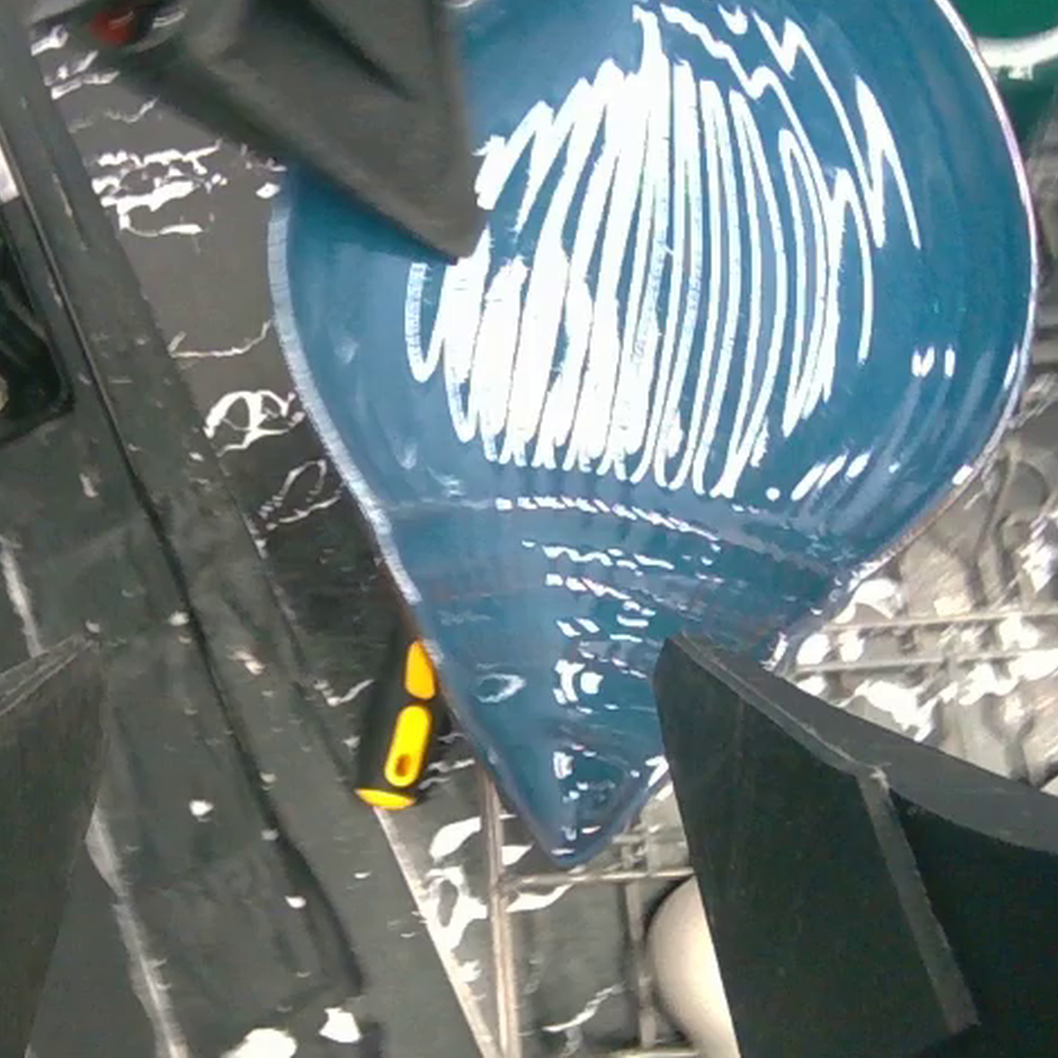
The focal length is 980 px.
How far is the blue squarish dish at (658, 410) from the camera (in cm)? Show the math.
True span ~ 12.0 cm
Edge pixels: (481, 161), (878, 559)
Span in the image = sqrt((878 - 481)**2 + (559 - 161)**2) = 562 px
Depth = focal length * true span / span in the image = 980 * 12.0 / 562 = 20.9 cm
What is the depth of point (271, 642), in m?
0.402
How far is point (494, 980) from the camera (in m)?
0.350
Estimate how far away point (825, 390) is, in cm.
20.9
